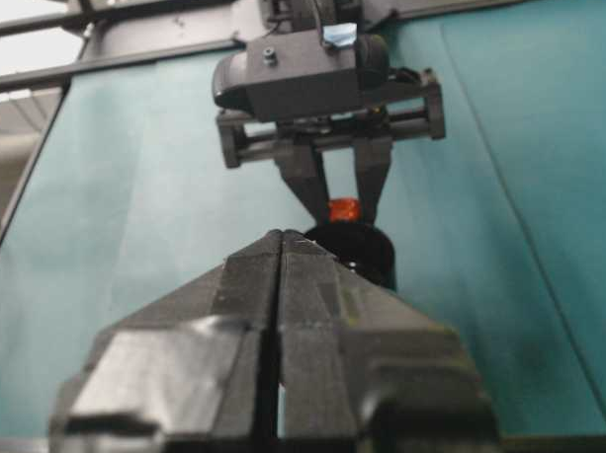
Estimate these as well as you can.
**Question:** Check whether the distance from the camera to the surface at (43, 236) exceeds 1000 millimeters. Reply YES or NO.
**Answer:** NO

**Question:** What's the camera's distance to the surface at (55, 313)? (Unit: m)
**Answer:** Approximately 0.49 meters

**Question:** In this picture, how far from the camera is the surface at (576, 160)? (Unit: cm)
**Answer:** Approximately 53 centimeters

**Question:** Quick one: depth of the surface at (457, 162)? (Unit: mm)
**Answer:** Approximately 549 millimeters

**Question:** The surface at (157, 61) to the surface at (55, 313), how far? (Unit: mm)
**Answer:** Approximately 405 millimeters

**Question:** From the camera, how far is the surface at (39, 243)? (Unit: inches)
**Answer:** Approximately 22 inches

